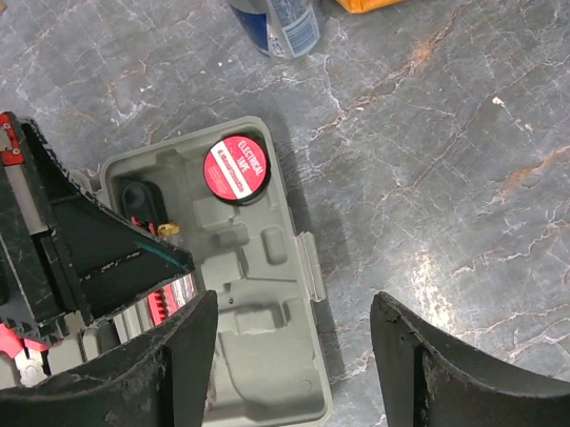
Confirm or deny: the tape at (236, 169) is wider than 0.1 m. no
